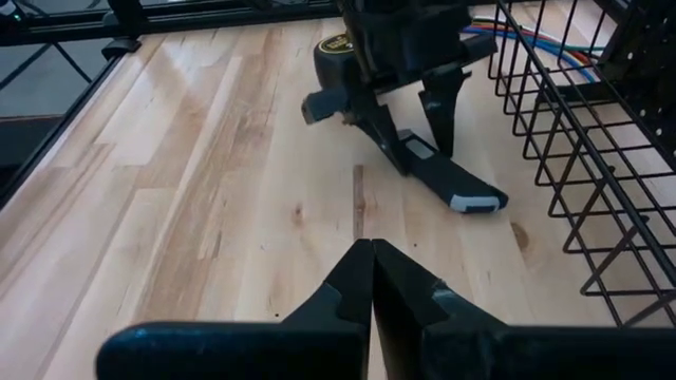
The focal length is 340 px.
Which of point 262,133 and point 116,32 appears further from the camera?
point 116,32

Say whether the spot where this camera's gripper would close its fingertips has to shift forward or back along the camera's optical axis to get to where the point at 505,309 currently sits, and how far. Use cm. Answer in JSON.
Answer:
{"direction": "forward", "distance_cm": 13.2}

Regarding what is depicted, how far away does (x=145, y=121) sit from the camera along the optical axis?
42.3 centimetres

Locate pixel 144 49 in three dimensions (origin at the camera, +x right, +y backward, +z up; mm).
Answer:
(-312, -544, 228)

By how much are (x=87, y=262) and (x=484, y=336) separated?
35.8 centimetres

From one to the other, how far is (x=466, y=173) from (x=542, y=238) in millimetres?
78

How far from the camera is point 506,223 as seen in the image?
28.4cm

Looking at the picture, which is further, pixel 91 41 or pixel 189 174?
pixel 91 41

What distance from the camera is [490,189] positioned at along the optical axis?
0.283 metres

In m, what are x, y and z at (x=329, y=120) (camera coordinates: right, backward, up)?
(-0.011, -0.388, 0.080)

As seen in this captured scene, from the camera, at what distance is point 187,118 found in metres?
0.419

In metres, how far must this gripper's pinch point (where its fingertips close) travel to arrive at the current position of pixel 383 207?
0.200

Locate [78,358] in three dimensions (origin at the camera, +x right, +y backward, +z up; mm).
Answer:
(-191, -249, -123)

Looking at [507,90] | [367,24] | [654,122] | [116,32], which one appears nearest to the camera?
[367,24]

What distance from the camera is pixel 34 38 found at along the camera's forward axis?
58.9cm

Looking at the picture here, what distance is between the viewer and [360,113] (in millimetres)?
298

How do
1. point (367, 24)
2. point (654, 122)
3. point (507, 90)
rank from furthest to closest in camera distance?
point (507, 90) > point (654, 122) > point (367, 24)

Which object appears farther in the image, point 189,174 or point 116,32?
point 116,32

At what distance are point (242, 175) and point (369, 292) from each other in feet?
0.985

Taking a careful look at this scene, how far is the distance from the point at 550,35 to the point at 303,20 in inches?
14.12

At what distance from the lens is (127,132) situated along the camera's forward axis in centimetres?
41.3

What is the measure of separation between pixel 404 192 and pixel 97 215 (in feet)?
0.979

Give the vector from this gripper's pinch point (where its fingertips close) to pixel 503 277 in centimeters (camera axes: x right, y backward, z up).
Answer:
(11.3, -14.7, -4.6)

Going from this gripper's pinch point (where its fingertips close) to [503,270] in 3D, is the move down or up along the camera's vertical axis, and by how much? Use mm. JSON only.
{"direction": "down", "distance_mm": 42}

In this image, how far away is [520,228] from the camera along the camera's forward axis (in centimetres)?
28.0

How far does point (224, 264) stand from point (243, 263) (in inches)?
0.65

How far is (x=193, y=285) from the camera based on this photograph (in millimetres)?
277
